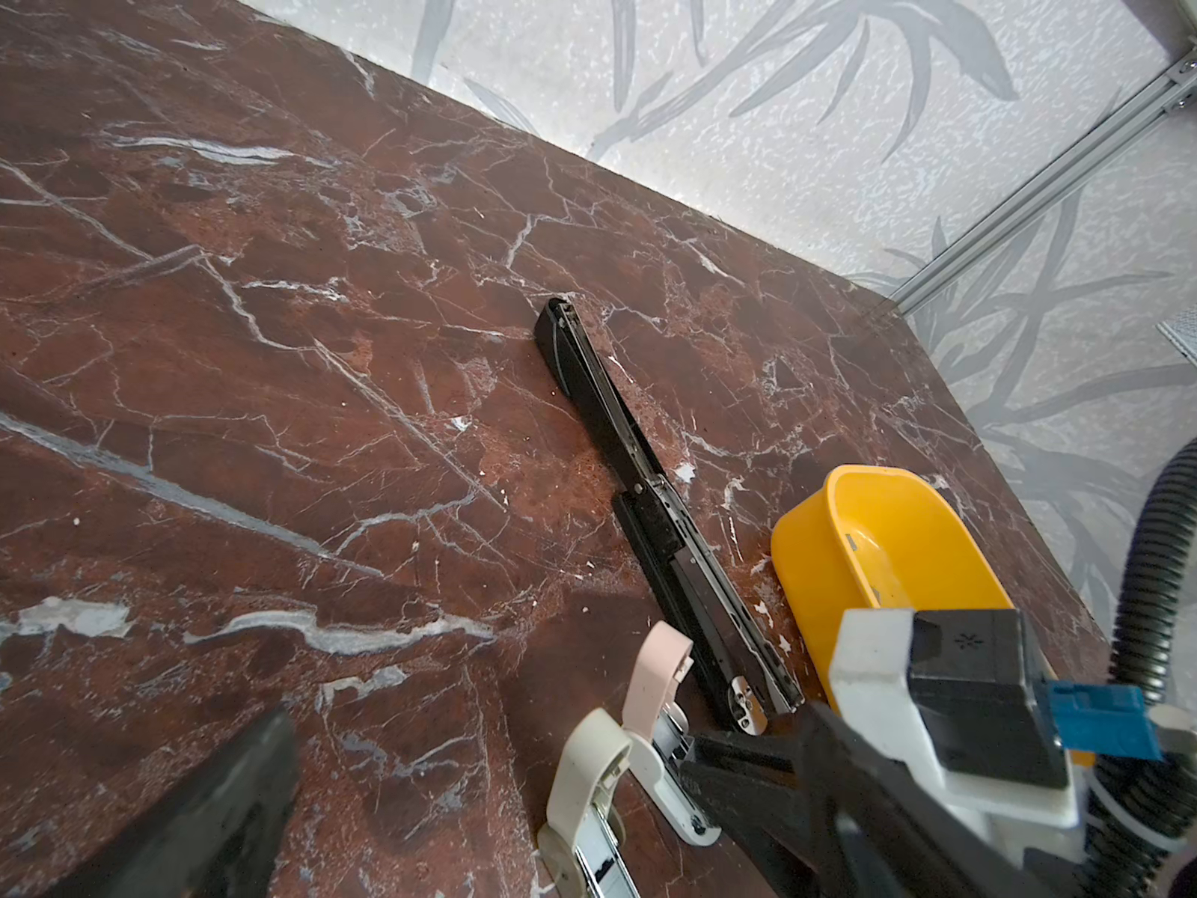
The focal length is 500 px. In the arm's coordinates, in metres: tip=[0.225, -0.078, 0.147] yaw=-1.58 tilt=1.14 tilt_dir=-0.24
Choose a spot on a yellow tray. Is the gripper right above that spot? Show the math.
Yellow tray: at (872, 544)
Going straight down, the gripper lands at: (378, 791)
Error right in the picture ~ 0.375 m
Error up in the picture ~ 0.167 m
Picture right, in the arm's axes = (cos(yaw), sin(yaw)) = (cos(-1.58), sin(-1.58)) = (-0.009, -1.000)
Picture up, in the arm's axes = (-sin(yaw), cos(yaw)) = (1.000, -0.009)
Move = error right * picture right + error up * picture up = 0.375 * (-0.009, -1.000) + 0.167 * (1.000, -0.009) = (0.164, -0.377) m
Goal = tip + move = (0.225, -0.078) + (0.164, -0.377) = (0.389, -0.455) m
Length of the move = sqrt(0.164**2 + (-0.377)**2) = 0.411 m
Lined up (within 0.02 m)? 0.411 >= 0.02, so no
